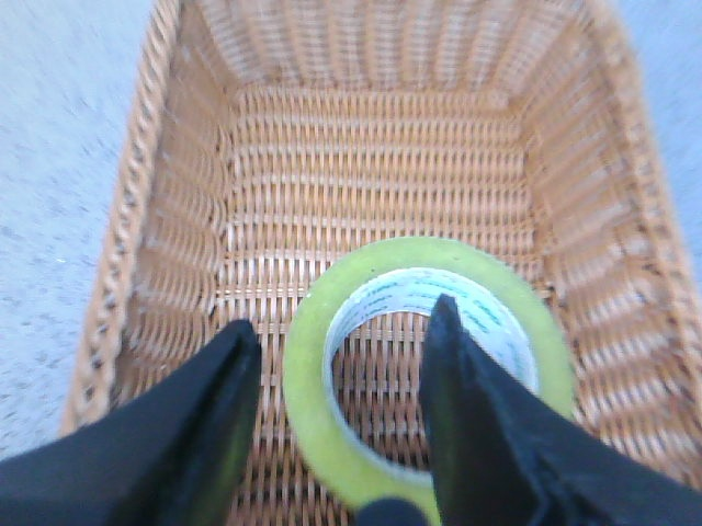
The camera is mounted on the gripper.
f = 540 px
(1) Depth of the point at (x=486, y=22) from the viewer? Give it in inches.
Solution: 12.1 in
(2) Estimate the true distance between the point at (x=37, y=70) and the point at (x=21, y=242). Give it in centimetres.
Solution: 11.8 cm
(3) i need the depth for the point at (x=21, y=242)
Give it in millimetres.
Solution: 281 mm
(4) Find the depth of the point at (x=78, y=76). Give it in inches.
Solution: 13.0 in
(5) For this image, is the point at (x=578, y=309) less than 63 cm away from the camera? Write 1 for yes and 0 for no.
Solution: 1
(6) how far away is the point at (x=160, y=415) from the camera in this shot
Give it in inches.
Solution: 3.1 in
